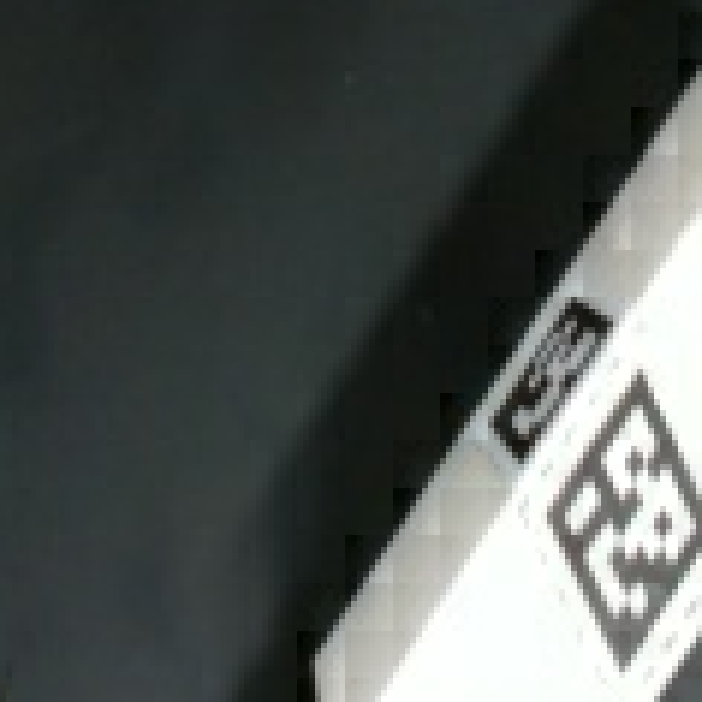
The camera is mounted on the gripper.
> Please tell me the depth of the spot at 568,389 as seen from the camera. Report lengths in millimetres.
149 mm.
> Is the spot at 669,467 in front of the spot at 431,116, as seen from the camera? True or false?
True.
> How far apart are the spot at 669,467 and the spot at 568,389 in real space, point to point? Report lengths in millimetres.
17 mm.
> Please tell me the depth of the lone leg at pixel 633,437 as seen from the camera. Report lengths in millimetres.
146 mm.
